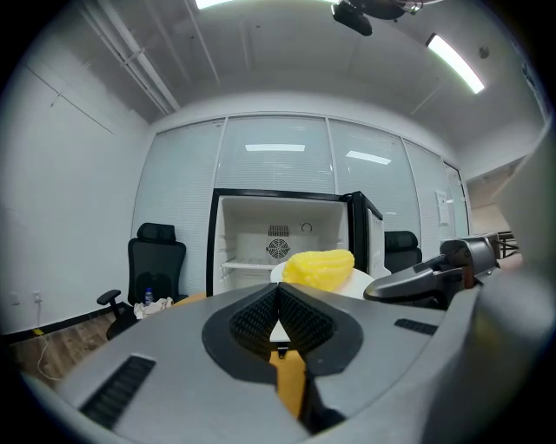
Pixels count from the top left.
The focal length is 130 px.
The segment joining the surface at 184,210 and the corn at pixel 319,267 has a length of 125 cm.
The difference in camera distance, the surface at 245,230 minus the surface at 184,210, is -50 cm.
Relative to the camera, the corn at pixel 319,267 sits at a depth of 16 cm.
